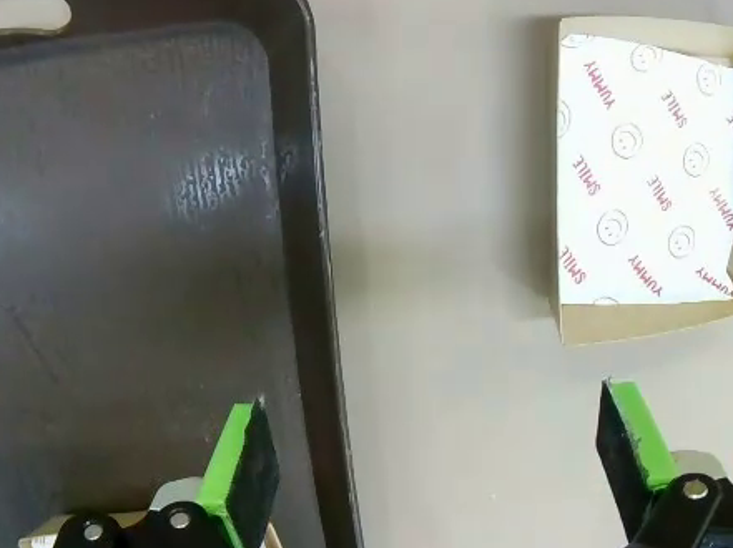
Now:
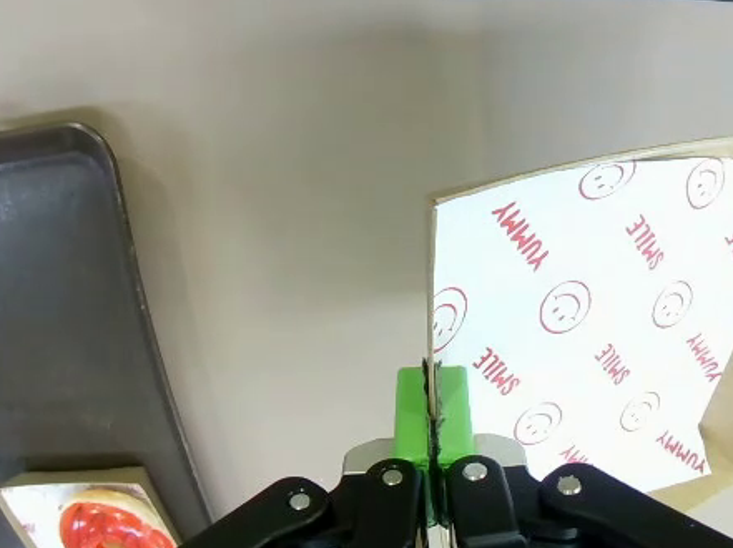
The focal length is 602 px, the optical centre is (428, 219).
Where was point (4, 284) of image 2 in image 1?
[71, 218]
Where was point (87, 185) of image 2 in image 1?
[234, 69]
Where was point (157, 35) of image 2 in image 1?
out of view
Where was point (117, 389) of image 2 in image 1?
[232, 381]
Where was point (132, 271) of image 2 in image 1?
[290, 194]
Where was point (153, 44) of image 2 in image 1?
out of view
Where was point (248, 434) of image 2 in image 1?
[414, 439]
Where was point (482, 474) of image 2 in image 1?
on the gripper
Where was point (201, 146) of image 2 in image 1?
[406, 30]
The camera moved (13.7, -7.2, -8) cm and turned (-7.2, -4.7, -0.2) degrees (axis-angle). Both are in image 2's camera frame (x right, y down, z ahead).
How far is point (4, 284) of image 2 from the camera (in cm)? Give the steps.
Match in image 1: (71, 218)
Lens distortion: too large to triangulate
Depth ≈ 31.7 cm
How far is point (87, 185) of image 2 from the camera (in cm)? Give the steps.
Match in image 1: (234, 69)
Lens distortion: too large to triangulate
Depth ≈ 31.1 cm
